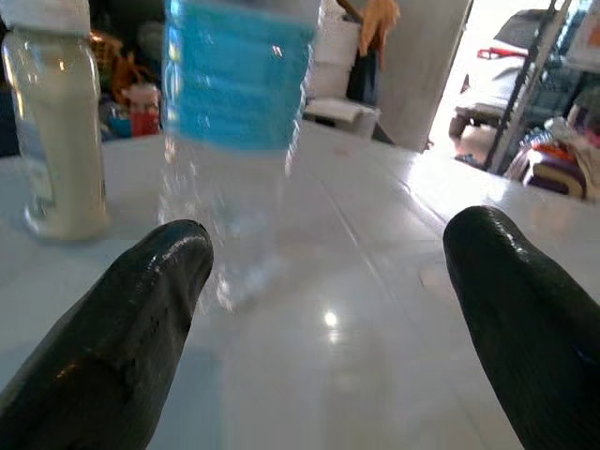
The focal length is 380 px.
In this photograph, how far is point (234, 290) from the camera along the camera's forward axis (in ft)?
0.71

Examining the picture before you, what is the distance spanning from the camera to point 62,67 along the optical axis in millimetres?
201

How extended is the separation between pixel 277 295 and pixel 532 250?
6.58 inches

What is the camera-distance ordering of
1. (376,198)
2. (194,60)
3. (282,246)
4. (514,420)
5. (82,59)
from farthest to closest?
(376,198) > (282,246) > (82,59) > (194,60) > (514,420)

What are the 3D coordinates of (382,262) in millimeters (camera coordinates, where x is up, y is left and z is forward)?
(-32, -63, 289)

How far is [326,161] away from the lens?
50.4cm

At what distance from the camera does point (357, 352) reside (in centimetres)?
20.0

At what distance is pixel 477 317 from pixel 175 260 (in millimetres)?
67

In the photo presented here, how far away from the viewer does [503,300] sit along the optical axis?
0.244 feet

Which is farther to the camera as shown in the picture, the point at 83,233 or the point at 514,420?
the point at 83,233

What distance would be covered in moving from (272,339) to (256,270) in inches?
2.17

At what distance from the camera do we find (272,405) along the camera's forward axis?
0.530ft

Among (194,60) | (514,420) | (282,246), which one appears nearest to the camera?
(514,420)

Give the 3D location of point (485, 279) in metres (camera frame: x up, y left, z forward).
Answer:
(-0.013, -0.039, 0.081)

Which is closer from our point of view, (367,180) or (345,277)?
(345,277)

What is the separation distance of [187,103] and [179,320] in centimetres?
10.4

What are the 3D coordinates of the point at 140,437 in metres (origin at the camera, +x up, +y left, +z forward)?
(-0.038, 0.028, 0.066)

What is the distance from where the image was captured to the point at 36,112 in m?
0.20

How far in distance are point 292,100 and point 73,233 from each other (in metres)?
0.17

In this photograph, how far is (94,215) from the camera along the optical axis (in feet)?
0.78

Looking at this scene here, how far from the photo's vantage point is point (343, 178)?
1.498 ft

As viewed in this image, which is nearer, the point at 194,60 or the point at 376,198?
the point at 194,60

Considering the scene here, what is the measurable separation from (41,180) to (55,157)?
0.02 m
